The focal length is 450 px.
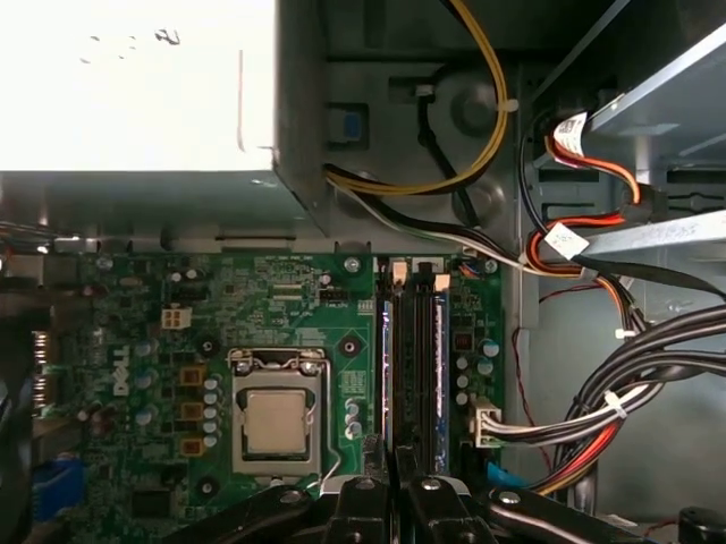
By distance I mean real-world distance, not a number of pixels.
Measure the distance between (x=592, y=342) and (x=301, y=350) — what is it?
0.532 ft

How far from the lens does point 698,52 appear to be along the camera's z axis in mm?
123

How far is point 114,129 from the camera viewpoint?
0.316 feet

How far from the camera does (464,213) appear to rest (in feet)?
0.809

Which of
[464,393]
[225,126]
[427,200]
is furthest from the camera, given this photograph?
[427,200]

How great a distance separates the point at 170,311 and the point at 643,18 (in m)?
0.230

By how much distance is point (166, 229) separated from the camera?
0.710 feet

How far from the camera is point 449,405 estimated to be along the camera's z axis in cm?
22.8

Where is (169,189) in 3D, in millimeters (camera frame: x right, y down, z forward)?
(-51, -23, 118)

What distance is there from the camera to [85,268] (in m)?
0.237

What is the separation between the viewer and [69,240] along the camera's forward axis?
0.788 feet

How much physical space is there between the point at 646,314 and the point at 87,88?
8.48 inches

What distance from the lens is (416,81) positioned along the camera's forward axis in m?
0.248

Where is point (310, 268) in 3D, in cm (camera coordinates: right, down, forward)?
(-2.7, -0.5, 23.8)

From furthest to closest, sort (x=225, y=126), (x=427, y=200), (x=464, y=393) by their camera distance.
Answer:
(x=427, y=200), (x=464, y=393), (x=225, y=126)

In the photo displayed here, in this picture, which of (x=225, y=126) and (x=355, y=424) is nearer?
(x=225, y=126)

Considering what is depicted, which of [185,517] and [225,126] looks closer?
[225,126]

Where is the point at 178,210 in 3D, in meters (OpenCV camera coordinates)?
(-0.064, -0.024, 0.156)

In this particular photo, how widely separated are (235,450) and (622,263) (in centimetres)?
20.0

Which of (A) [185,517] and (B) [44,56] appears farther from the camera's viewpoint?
(A) [185,517]

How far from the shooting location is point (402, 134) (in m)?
0.248

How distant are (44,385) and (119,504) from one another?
74mm

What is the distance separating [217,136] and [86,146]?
0.029 metres
